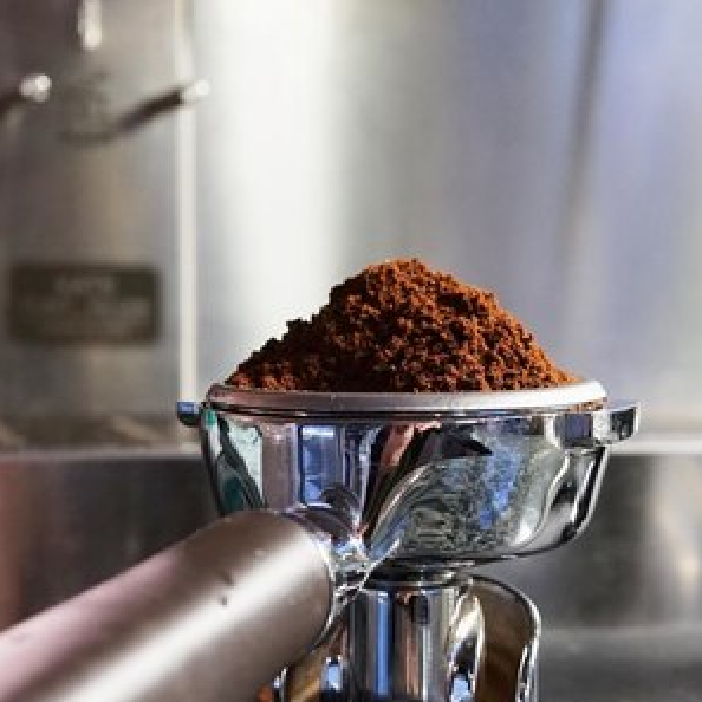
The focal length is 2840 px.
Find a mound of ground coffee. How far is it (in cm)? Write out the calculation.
Location: (403, 341)
Edge pixels: (239, 365), (575, 377)
Size in the image = √((575 - 239)² + (377 - 365)²) = 336 px
True size ≈ 5.8 cm
Depth = focal length × true size / size in the image = 2840 × 5.8 / 336 = 49.0 cm
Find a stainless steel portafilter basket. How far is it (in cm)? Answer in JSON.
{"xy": [417, 544], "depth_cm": 47.9}
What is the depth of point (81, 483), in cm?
60.3
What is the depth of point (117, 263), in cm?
72.5
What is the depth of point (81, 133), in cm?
71.8
